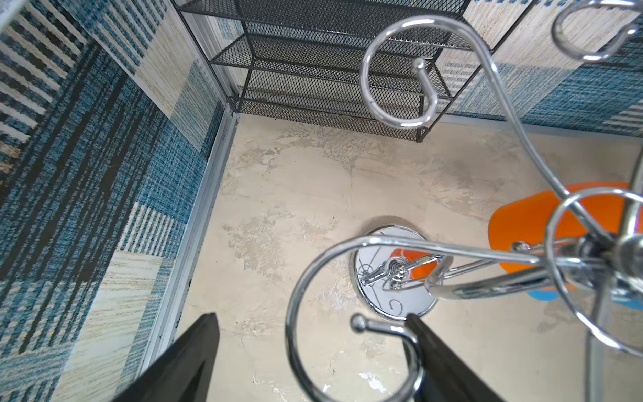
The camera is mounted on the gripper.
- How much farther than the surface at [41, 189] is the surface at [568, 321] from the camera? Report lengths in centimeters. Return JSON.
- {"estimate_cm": 16.6}
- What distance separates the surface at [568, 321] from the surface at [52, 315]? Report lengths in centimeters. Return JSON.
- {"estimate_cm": 70.3}
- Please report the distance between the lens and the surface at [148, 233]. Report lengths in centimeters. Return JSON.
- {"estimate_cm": 37.2}
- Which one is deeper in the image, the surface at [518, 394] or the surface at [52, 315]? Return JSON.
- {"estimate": "surface at [518, 394]"}
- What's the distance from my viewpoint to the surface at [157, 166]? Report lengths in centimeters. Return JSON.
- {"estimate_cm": 36.9}
